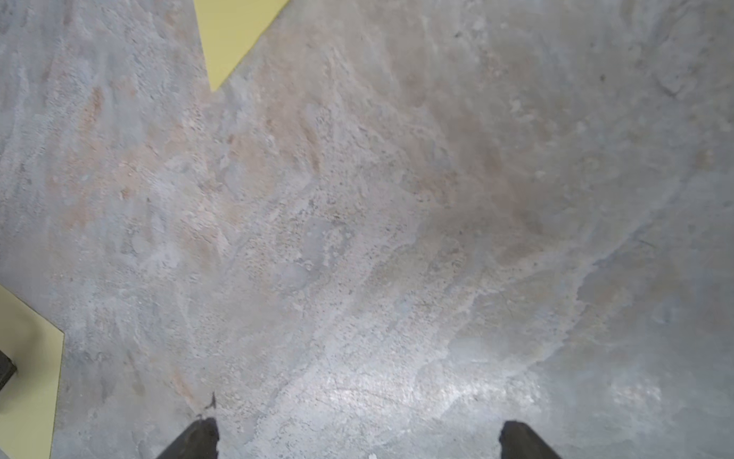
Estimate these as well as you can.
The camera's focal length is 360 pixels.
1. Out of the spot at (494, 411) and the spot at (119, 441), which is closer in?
It's the spot at (494, 411).
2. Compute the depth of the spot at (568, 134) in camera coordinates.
The camera is 142 millimetres from the spot at (568, 134).
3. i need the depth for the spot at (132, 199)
About 233 millimetres.
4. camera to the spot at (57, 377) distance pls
The spot at (57, 377) sits about 278 millimetres away.
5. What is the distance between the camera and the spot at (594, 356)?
Roughly 143 millimetres.
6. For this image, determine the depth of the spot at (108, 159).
It's about 239 millimetres away.
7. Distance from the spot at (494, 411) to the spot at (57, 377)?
Estimated: 329 millimetres.
